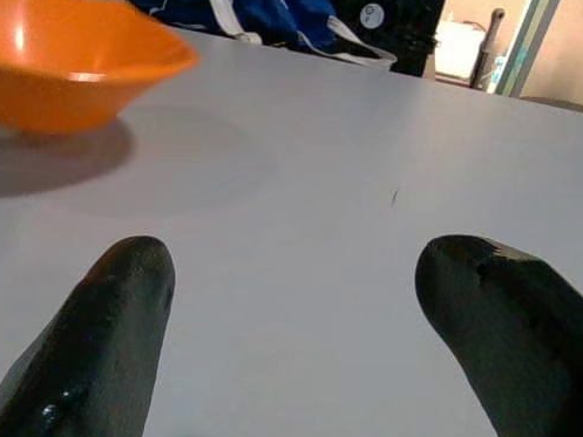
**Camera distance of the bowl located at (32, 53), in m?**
approx. 0.348 m

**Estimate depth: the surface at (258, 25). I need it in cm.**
approx. 85.4 cm

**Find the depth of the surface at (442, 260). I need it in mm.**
approx. 97 mm

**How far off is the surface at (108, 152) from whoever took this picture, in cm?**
approx. 33.4 cm

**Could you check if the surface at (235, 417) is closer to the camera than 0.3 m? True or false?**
true

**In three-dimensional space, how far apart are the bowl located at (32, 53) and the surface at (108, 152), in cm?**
approx. 10.1 cm

